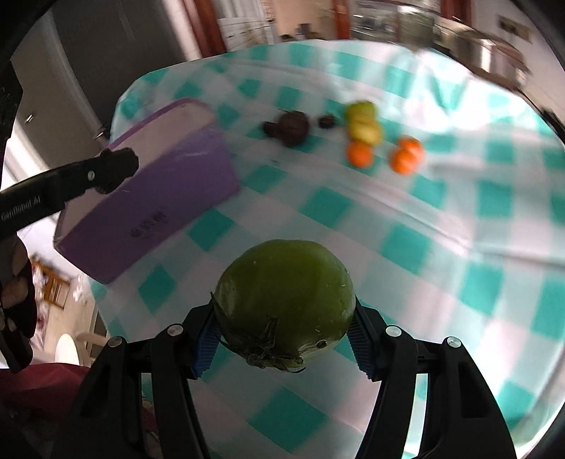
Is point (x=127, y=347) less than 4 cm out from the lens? no
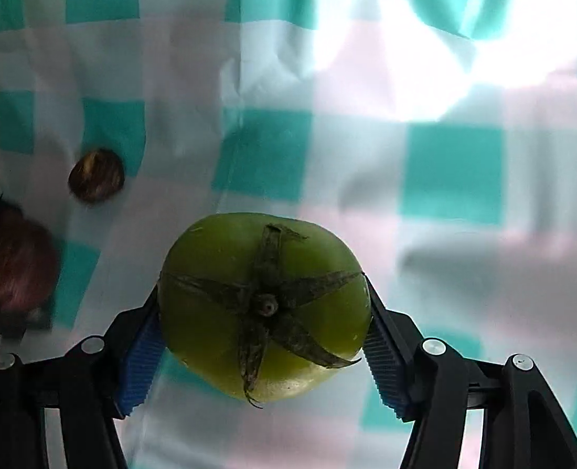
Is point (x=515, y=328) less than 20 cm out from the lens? yes
